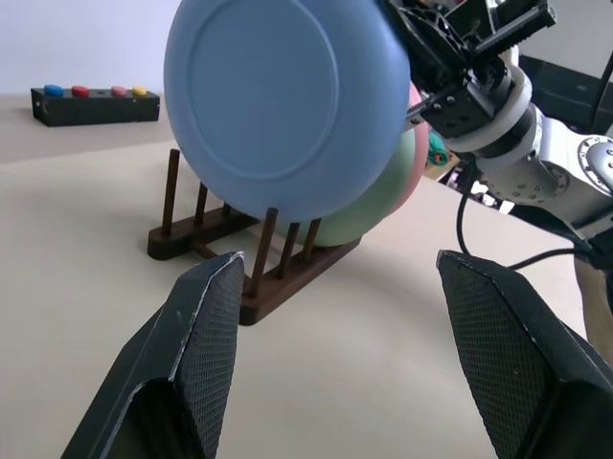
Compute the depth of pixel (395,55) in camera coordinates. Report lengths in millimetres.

Around 218 millimetres.

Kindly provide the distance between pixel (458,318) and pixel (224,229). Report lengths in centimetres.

Around 31.2 centimetres.

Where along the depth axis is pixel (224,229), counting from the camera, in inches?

Around 14.9 inches.

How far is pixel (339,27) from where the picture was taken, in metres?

Around 0.209 metres.

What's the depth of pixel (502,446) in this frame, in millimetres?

Around 70 millimetres.

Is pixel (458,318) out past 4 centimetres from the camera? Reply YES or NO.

YES.

